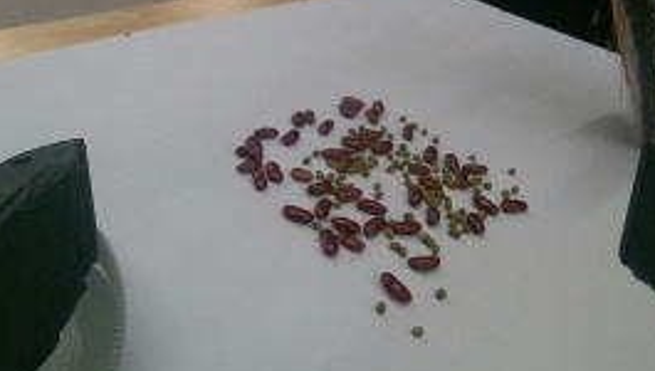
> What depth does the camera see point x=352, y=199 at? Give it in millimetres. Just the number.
298
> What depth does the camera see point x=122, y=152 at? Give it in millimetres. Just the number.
304
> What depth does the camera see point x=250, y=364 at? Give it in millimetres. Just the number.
210
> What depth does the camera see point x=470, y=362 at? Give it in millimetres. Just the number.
228
